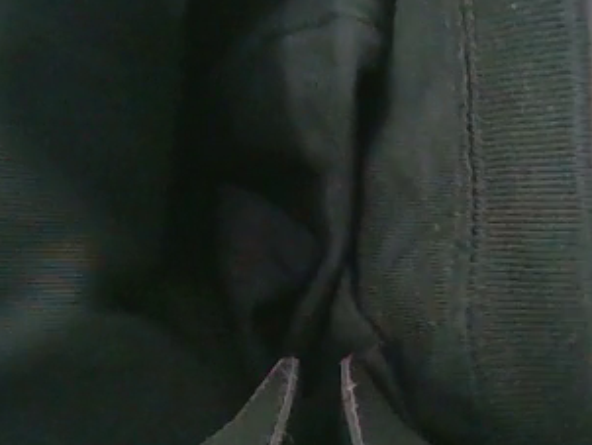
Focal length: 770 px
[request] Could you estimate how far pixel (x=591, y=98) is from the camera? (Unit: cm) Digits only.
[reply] 9.4
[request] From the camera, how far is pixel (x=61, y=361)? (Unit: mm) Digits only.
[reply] 105
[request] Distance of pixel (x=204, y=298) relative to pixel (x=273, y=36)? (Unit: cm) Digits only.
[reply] 5.0
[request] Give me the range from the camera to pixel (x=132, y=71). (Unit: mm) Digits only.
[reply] 127
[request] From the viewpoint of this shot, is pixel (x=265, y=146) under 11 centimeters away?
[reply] No.
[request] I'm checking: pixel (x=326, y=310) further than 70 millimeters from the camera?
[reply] Yes.
